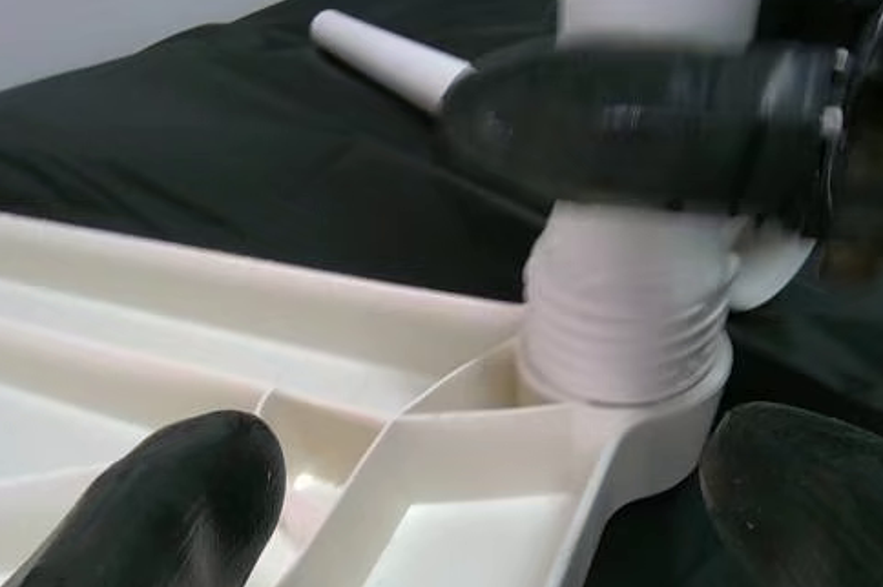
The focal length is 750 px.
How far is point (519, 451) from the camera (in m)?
0.198
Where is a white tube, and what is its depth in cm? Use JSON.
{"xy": [415, 70], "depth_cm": 41.6}
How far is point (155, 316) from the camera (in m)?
0.285
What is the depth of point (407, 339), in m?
0.242
